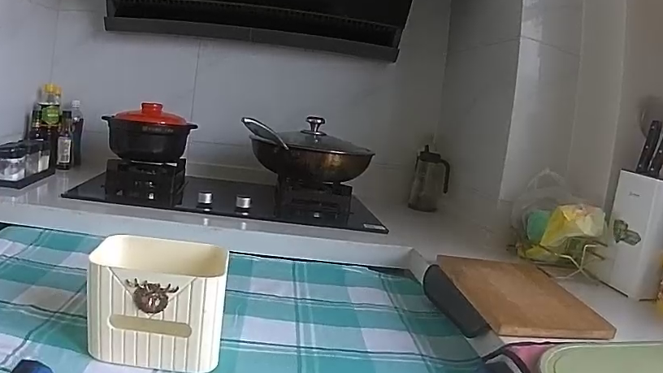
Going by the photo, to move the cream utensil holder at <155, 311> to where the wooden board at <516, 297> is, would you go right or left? Right.
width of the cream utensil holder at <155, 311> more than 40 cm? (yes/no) No.
